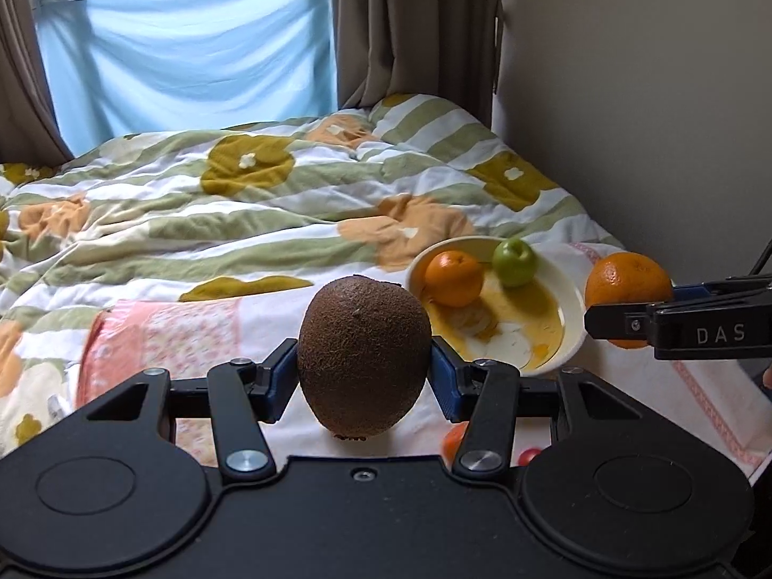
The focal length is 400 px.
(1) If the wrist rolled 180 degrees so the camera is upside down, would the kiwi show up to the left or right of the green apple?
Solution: Right.
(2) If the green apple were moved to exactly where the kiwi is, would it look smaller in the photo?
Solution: No.
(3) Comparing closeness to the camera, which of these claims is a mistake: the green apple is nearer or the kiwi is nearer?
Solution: The green apple is nearer.
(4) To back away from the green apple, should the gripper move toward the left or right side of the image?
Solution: Left.
